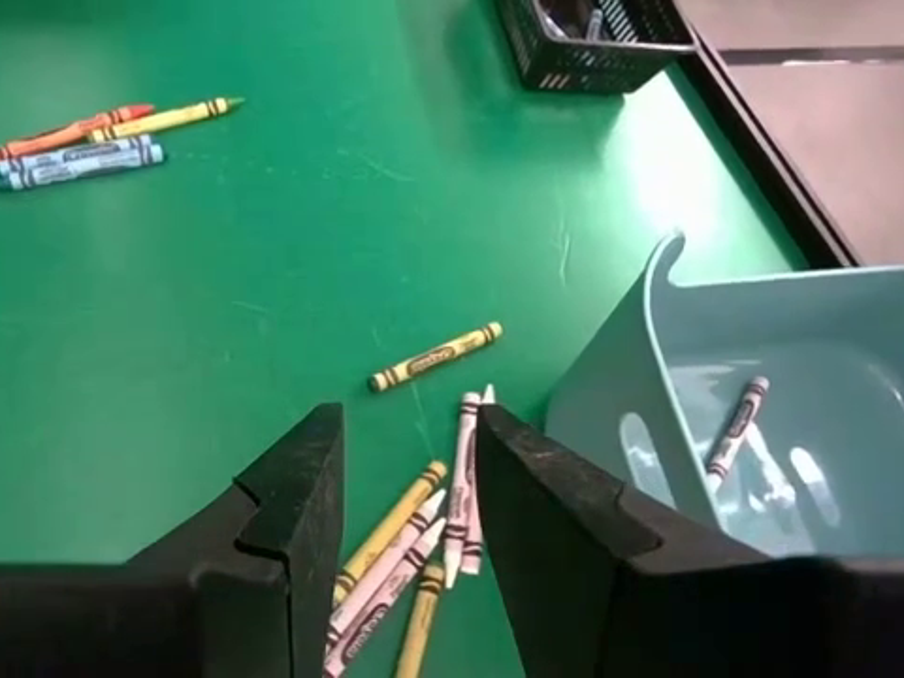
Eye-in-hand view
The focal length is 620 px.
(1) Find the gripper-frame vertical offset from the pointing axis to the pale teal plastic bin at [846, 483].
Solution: Down 13.7 centimetres.
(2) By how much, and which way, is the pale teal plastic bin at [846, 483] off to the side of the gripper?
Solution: Right 25.4 centimetres.
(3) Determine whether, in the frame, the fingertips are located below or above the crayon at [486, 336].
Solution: Below.
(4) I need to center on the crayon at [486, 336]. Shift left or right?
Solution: Right.
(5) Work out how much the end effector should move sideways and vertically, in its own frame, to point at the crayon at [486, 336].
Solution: Right 5.5 centimetres, down 5.9 centimetres.
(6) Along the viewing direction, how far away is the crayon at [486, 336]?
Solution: ~32.7 centimetres.
